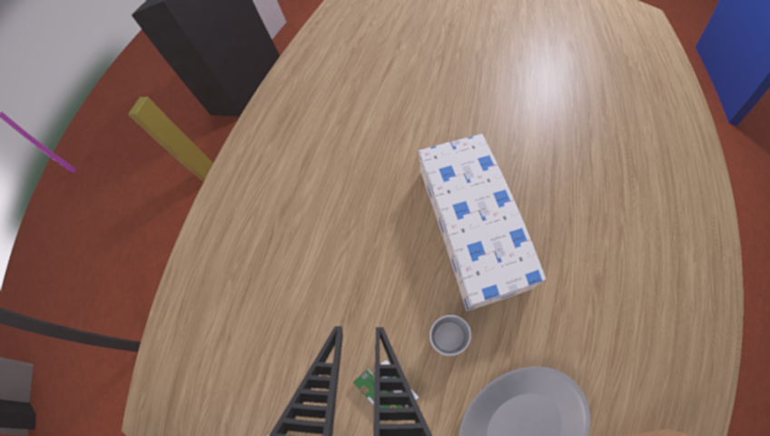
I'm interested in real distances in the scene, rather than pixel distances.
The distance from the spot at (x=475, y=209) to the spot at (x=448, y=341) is 7.4 inches.
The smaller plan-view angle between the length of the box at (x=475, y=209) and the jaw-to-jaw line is 76 deg.
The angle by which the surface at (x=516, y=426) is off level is 0 deg.
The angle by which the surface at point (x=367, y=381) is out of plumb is 90 deg.
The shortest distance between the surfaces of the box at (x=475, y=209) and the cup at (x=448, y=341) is 0.7 inches.
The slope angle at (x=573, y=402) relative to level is 20 deg.
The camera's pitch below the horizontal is 65 deg.
